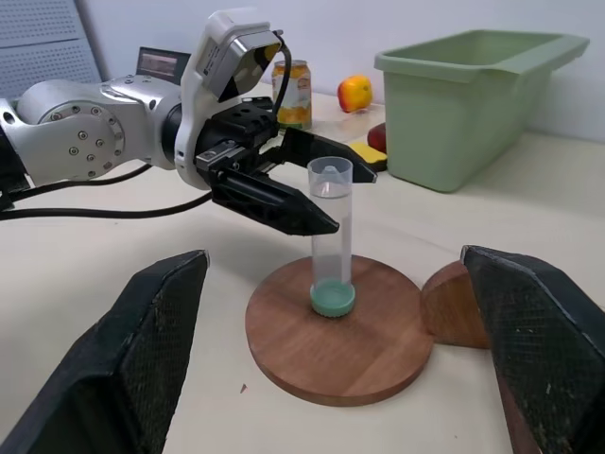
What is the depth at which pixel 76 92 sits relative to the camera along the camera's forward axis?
238 millimetres

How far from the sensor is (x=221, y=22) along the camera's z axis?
0.643ft

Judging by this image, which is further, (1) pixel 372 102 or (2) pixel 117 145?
(1) pixel 372 102

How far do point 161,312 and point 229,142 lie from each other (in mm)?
182

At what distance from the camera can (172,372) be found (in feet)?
0.25

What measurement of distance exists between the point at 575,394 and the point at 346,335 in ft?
0.69

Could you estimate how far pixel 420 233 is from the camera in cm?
38.4

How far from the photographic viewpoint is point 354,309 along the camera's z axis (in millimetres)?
287

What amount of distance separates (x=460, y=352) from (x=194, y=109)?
0.797 ft

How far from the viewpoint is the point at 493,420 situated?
0.723 ft

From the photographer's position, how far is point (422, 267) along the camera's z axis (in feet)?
1.11

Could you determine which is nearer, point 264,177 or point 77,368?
point 77,368

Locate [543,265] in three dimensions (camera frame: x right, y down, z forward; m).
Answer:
(0.052, 0.008, 0.078)

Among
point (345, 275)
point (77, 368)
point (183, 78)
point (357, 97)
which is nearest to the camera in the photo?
point (77, 368)

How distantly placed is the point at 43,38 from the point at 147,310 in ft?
5.03

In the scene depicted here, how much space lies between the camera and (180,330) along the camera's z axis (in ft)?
0.26

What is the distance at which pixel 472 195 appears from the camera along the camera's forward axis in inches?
17.67

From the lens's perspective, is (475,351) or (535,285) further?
(475,351)

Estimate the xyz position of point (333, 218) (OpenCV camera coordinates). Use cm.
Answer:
(2.1, -0.6, 22.6)

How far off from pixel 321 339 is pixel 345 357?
23 millimetres

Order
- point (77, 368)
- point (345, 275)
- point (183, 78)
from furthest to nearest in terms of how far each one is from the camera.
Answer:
point (345, 275) > point (183, 78) > point (77, 368)

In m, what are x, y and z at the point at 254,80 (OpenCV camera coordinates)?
(-0.028, -0.095, 0.242)

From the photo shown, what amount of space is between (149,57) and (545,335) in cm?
125.7
